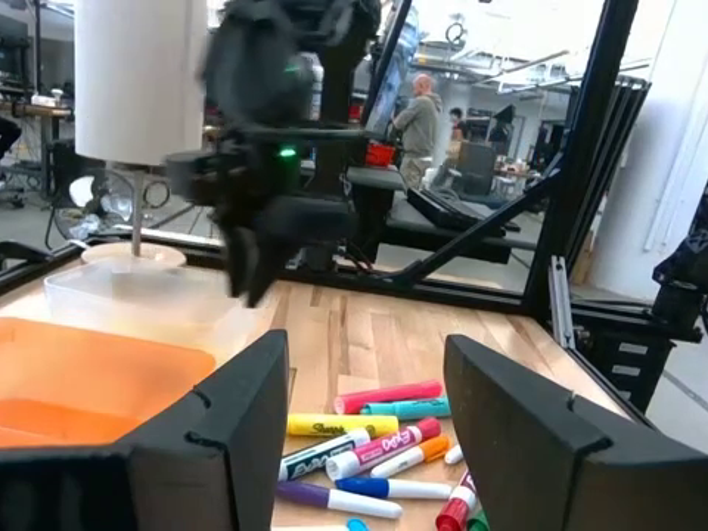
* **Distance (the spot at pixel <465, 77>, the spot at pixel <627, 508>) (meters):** 4.64
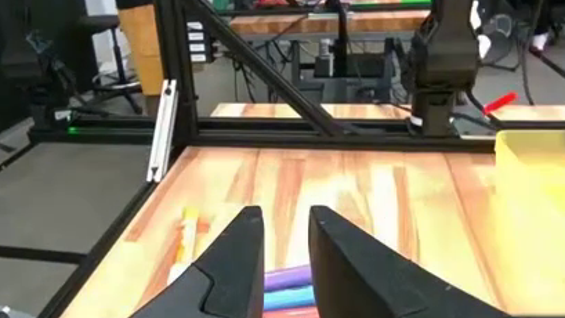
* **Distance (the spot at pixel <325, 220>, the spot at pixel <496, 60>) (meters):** 4.15
